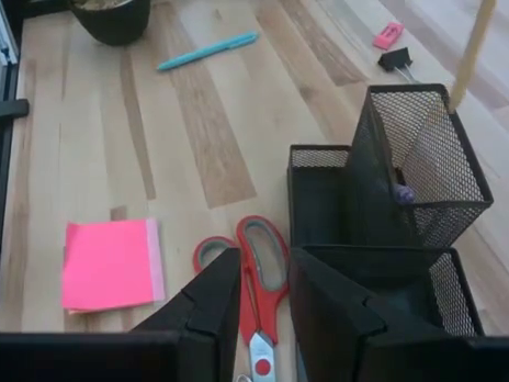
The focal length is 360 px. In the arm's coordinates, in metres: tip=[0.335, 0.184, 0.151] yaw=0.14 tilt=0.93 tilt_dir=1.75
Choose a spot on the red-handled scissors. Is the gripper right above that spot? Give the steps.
Red-handled scissors: pixel (259, 306)
Where the gripper would land: (258, 354)
Error right in the picture ~ 0.002 m
Error up in the picture ~ 0.033 m
Picture right, in the arm's axes = (cos(yaw), sin(yaw)) = (cos(0.14), sin(0.14)) = (0.990, 0.140)
Picture up, in the arm's axes = (-sin(yaw), cos(yaw)) = (-0.140, 0.990)
Move = error right * picture right + error up * picture up = 0.002 * (0.990, 0.140) + 0.033 * (-0.140, 0.990) = (-0.003, 0.033) m
New position = tip + move = (0.335, 0.184) + (-0.003, 0.033) = (0.332, 0.217) m
Distance to move = sqrt((-0.003)**2 + 0.033**2) = 0.033 m
Lined up (within 0.02 m)? 0.033 >= 0.02, so no
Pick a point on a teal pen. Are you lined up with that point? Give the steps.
Teal pen: pixel (242, 40)
Where the gripper would land: (258, 354)
Error right in the picture ~ -0.005 m
Error up in the picture ~ 0.374 m
Picture right, in the arm's axes = (cos(yaw), sin(yaw)) = (cos(0.14), sin(0.14)) = (0.990, 0.140)
Picture up, in the arm's axes = (-sin(yaw), cos(yaw)) = (-0.140, 0.990)
Move = error right * picture right + error up * picture up = -0.005 * (0.990, 0.140) + 0.374 * (-0.140, 0.990) = (-0.057, 0.370) m
New position = tip + move = (0.335, 0.184) + (-0.057, 0.370) = (0.278, 0.554) m
Distance to move = sqrt((-0.057)**2 + 0.370**2) = 0.374 m
Lined up (within 0.02 m)? 0.374 >= 0.02, so no
